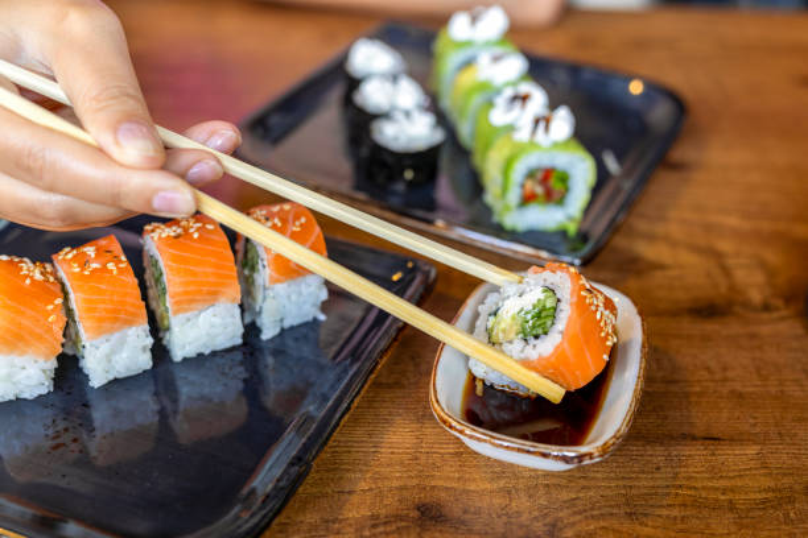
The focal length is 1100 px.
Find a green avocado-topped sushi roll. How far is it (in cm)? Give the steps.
Location: (539, 174)
Edges: (527, 230), (556, 108)
Size in the image = √((556 - 527)² + (230 - 108)²) = 125 px
Real size ≈ 5.9 cm
Distance from the camera = focal length · real size / size in the image = 1100 · 5.9 / 125 = 51.9 cm
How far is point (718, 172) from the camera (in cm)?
56.5
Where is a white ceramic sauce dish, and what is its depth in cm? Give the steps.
Location: (532, 451)
Edges: (432, 406), (640, 385)
Size in the image = √((640 - 432)² + (406 - 385)²) = 209 px
Real size ≈ 7.2 cm
Distance from the camera = focal length · real size / size in the image = 1100 · 7.2 / 209 = 37.9 cm
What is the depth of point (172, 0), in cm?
72.1
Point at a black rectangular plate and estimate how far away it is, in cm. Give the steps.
Location: (457, 185)
Edges: (243, 145), (659, 157)
Size in the image = √((659 - 243)² + (157 - 145)²) = 416 px
Real size ≈ 22.0 cm
Distance from the camera = focal length · real size / size in the image = 1100 · 22.0 / 416 = 58.2 cm
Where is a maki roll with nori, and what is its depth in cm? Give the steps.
Location: (548, 328)
Edges: (475, 336), (615, 317)
Size in the image = √((615 - 475)² + (336 - 317)²) = 141 px
Real size ≈ 5.0 cm
Distance from the camera = focal length · real size / size in the image = 1100 · 5.0 / 141 = 39.0 cm
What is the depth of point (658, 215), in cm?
53.3
